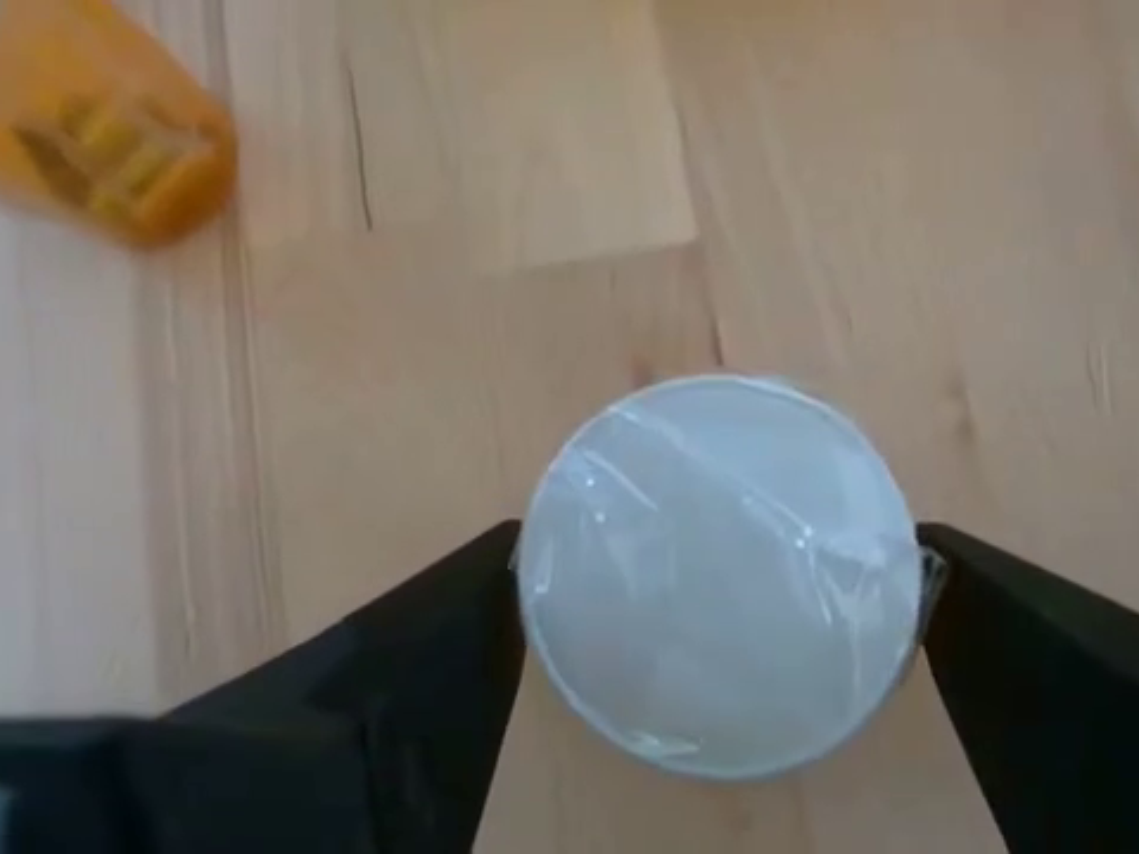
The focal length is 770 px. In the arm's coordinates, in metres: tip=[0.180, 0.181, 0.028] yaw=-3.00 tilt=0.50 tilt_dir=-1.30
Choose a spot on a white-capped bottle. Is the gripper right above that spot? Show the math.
White-capped bottle: at (717, 572)
Where the gripper would land: (732, 553)
Offset right in the image ~ -0.002 m
Offset up in the image ~ -0.001 m
Image right, in the arm's axes = (cos(yaw), sin(yaw)) = (cos(-3.00), sin(-3.00)) = (-0.990, -0.141)
Image up, in the arm's axes = (-sin(yaw), cos(yaw)) = (0.141, -0.990)
Move = offset right * image right + offset up * image up = -0.002 * (-0.990, -0.141) + (-0.001) * (0.141, -0.990) = (0.002, 0.001) m
Target = tip + move = (0.180, 0.181) + (0.002, 0.001) = (0.182, 0.182) m
Distance to move = sqrt(0.002**2 + 0.001**2) = 0.002 m
Lined up (within 0.02 m)? 0.002 < 0.02, so yes
